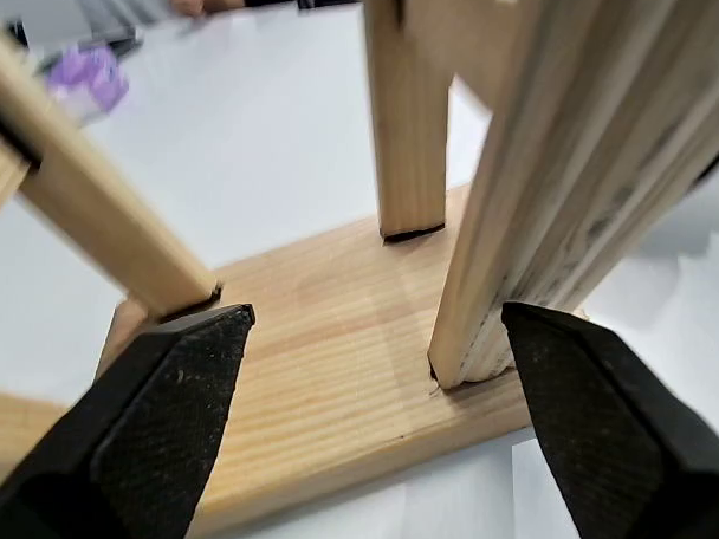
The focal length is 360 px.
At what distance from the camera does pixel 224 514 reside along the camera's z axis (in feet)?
0.427

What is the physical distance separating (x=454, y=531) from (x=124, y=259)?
7.08 inches

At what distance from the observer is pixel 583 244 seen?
0.083 m

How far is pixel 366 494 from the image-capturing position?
136 millimetres

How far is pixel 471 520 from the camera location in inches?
4.82

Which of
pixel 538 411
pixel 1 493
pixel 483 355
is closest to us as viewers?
pixel 1 493

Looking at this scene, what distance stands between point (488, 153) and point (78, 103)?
0.660m

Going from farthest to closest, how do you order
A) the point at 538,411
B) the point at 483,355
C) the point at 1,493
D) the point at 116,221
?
the point at 116,221, the point at 483,355, the point at 538,411, the point at 1,493

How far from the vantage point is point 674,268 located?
182mm

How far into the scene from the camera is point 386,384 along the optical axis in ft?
0.467

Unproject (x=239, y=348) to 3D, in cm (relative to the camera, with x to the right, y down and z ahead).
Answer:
(-3.1, 2.1, 9.4)

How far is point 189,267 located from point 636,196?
18.4 centimetres

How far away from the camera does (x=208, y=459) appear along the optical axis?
7.5 cm

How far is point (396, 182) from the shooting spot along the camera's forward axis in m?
0.176

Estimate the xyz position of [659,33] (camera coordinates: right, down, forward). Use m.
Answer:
(0.042, -0.033, 0.050)

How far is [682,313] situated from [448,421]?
13.0 centimetres

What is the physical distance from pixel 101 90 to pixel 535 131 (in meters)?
0.665

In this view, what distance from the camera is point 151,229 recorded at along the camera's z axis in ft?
0.553

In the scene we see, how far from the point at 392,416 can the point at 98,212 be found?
0.147m

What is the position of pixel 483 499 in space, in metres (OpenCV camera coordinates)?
(0.045, 0.084, 0.127)

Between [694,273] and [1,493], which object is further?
[694,273]

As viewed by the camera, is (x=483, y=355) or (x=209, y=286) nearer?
(x=483, y=355)
